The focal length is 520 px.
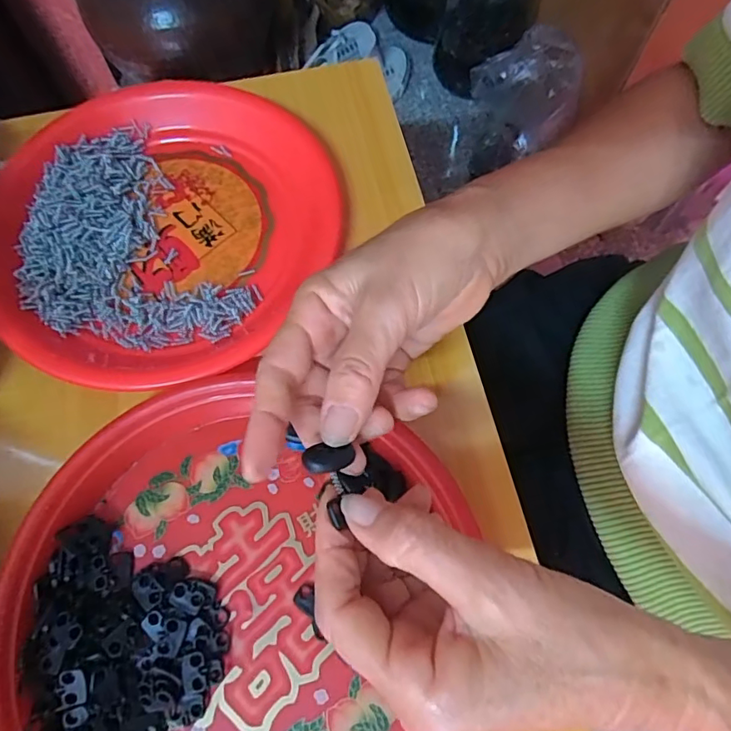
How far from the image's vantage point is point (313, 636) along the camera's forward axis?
266 mm

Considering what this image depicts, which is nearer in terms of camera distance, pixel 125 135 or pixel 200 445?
pixel 200 445

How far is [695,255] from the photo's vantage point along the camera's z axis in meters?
0.277

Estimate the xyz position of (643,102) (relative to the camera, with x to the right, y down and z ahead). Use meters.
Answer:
(0.160, -0.151, 0.306)

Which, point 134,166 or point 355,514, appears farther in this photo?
point 134,166

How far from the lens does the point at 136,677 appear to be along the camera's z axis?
252 millimetres

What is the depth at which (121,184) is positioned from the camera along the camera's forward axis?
0.356m

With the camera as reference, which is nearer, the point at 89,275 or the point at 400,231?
the point at 400,231

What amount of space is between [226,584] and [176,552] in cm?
3.3

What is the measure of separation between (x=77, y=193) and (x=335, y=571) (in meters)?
0.306

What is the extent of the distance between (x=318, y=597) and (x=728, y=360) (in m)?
0.233

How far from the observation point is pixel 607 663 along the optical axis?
161 mm

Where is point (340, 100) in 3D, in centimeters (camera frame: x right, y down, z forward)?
(-2.3, -23.2, 45.5)

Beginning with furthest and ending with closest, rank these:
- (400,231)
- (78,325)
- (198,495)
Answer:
1. (78,325)
2. (198,495)
3. (400,231)

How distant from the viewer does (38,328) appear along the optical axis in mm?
312

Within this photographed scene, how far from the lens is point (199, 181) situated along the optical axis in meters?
0.369

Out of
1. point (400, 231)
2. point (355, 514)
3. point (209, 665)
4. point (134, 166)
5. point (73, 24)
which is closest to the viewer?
point (355, 514)

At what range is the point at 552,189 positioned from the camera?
10.35 inches

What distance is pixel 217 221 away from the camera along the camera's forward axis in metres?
0.355

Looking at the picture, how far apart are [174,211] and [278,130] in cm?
9.5

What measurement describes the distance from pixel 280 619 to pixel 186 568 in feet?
0.189

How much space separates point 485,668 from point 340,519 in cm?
6.8

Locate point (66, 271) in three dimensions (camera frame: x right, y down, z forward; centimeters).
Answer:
(-19.0, -6.0, 32.2)
